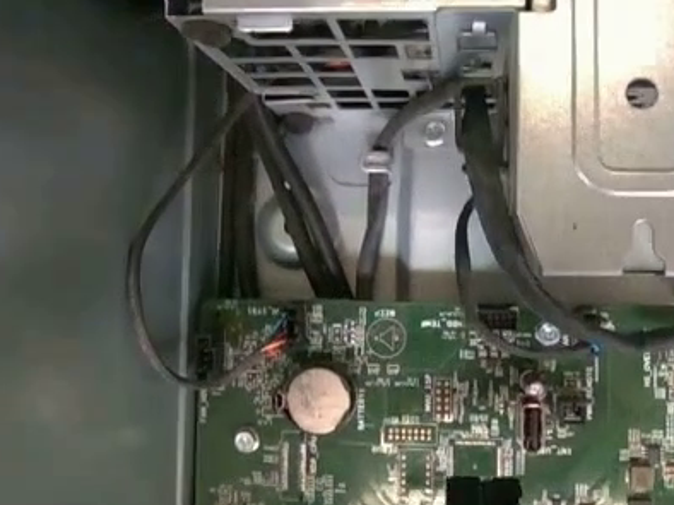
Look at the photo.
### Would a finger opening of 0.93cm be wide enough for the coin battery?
no

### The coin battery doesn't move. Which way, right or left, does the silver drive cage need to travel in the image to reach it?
left

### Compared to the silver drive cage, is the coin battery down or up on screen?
down

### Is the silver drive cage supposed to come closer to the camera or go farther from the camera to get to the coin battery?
farther

